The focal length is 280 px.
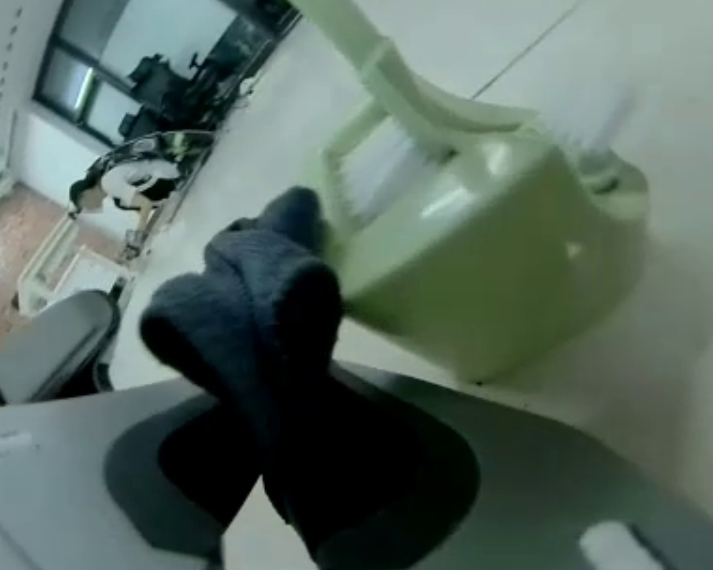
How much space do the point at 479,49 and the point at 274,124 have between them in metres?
0.585

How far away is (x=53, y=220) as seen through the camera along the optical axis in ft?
9.017

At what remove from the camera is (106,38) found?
1662 millimetres

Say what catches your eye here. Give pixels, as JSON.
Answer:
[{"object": "dark cloth", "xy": [256, 308]}]

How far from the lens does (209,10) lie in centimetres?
182.9

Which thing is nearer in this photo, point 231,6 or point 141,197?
point 141,197

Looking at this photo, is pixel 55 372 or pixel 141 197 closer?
pixel 55 372

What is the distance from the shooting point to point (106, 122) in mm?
2408

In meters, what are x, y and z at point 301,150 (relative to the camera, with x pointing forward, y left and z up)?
(0.427, 0.088, 0.221)

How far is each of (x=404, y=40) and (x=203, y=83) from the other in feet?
8.141

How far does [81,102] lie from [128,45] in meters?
1.072

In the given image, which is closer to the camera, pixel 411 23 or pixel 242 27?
pixel 411 23

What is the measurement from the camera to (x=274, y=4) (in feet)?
6.414

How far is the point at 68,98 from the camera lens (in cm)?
198.9

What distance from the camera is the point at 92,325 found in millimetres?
91

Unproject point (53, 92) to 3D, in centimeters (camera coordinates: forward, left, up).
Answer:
(185.0, 389.1, 234.8)

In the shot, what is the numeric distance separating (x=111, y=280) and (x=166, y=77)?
8.958 ft

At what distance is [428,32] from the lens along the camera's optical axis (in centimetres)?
28.5
